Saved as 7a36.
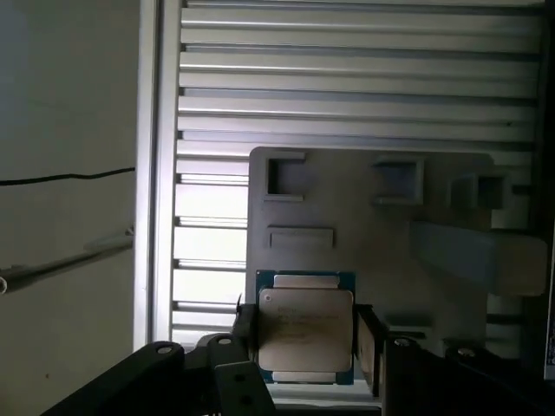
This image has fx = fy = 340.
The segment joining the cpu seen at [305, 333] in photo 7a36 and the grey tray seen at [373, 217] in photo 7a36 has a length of 174 millimeters.
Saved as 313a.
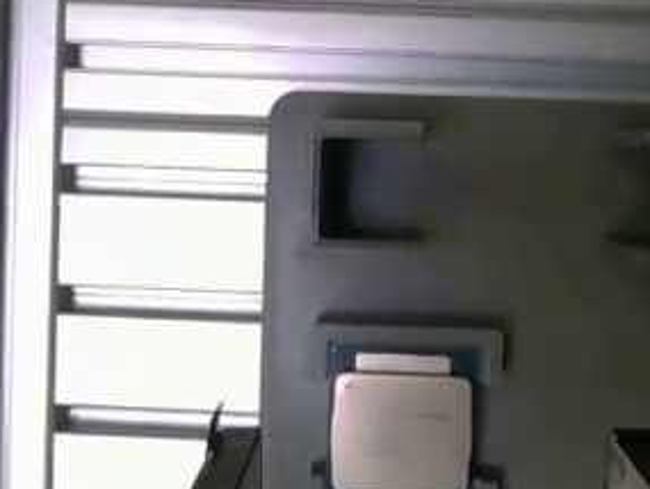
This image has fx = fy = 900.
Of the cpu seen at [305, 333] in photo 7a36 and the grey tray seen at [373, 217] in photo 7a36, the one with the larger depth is the grey tray.
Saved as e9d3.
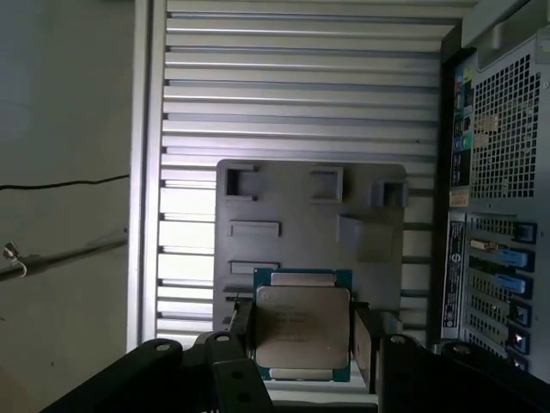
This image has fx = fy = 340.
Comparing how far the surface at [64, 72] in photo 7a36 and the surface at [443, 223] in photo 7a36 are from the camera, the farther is the surface at [64, 72] in photo 7a36.
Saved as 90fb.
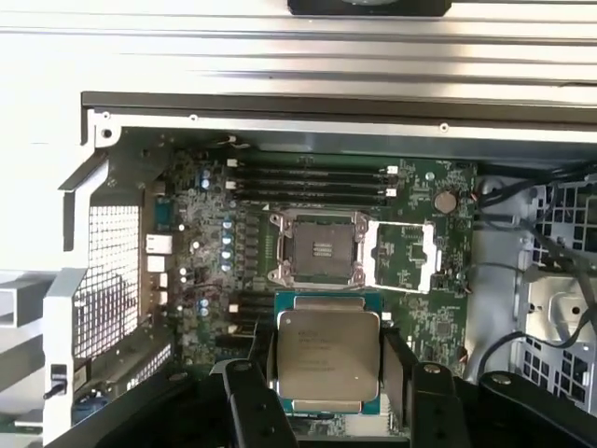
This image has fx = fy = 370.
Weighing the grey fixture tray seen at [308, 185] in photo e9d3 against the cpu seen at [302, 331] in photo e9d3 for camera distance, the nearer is the cpu.
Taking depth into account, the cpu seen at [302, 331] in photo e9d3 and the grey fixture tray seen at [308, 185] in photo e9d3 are 252 millimeters apart.
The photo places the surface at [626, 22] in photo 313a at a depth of 281 millimeters.
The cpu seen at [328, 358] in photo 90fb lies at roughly 155 millimeters from the camera.
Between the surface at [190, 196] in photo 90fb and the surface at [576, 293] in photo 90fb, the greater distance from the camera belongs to the surface at [190, 196] in photo 90fb.
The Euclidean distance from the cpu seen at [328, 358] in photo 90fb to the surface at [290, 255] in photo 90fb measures 204 millimeters.
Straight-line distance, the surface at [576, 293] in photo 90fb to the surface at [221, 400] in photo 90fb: 284 millimeters.
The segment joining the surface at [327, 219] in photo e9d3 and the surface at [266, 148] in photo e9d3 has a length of 109 millimeters.
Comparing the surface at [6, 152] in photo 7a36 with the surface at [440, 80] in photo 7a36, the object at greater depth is the surface at [6, 152] in photo 7a36.
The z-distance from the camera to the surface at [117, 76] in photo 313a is 292 millimeters.
